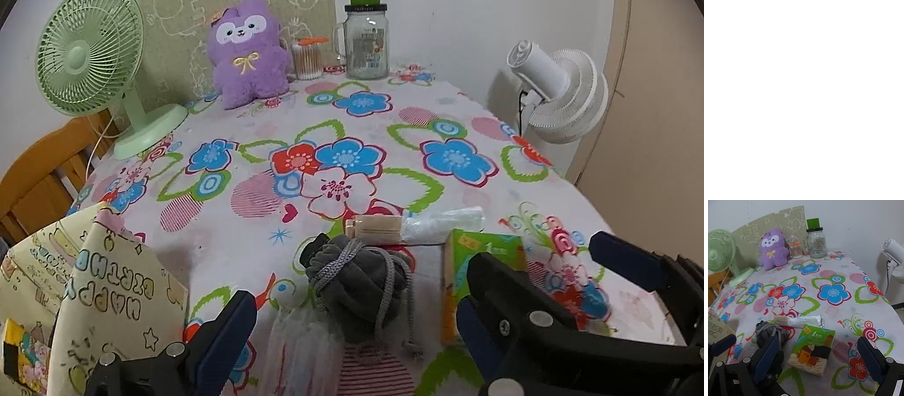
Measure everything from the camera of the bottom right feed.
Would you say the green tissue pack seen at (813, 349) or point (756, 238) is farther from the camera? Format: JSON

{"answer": "point (756, 238)"}

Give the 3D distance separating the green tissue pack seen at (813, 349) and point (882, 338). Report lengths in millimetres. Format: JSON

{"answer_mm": 120}

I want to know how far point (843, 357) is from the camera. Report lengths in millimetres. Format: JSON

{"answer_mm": 138}

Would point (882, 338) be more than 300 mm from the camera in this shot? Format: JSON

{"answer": false}

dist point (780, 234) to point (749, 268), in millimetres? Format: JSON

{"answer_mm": 260}

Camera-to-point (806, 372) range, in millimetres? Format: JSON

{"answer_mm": 133}

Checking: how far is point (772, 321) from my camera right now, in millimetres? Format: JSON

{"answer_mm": 229}

